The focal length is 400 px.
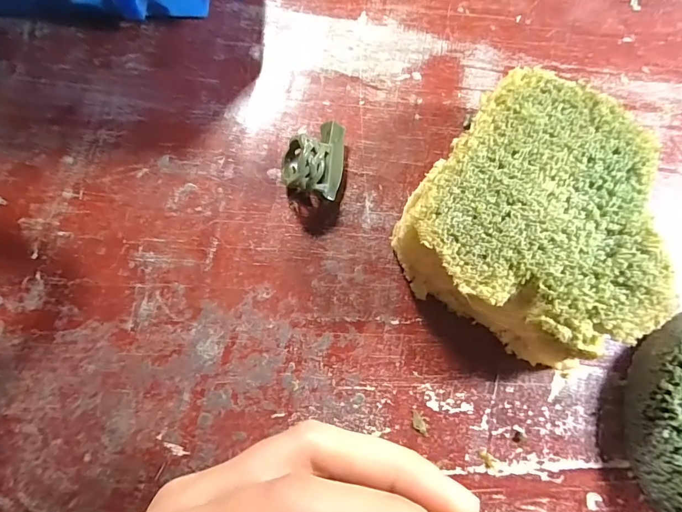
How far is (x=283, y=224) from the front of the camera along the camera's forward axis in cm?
19.2

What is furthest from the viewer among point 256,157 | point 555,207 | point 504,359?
point 256,157

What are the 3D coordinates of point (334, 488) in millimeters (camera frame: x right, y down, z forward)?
(-2, 57, 97)

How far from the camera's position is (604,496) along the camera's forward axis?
16.5 cm

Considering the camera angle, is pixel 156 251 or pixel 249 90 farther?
pixel 249 90

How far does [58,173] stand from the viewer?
19.5cm

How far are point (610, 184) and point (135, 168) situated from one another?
21.1 centimetres

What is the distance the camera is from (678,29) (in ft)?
0.732

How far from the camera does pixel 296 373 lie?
0.175m

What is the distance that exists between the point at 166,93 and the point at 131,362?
136 millimetres

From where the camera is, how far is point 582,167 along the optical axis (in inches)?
6.12

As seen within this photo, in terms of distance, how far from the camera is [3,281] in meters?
0.183

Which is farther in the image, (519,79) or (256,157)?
(256,157)

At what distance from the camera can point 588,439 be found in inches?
6.72

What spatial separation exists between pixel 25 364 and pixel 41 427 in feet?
0.091

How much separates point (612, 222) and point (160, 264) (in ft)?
0.626

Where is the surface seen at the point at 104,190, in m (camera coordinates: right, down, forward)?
(-0.114, -0.032, 0.194)

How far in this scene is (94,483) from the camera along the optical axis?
0.163m

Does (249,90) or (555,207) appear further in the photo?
(249,90)

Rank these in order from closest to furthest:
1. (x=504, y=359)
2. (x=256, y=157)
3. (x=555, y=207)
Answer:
(x=555, y=207), (x=504, y=359), (x=256, y=157)

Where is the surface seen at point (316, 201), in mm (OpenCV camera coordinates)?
(-12, -26, 195)

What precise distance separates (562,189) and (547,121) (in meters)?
0.030

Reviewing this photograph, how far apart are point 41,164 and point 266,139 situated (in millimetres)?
110
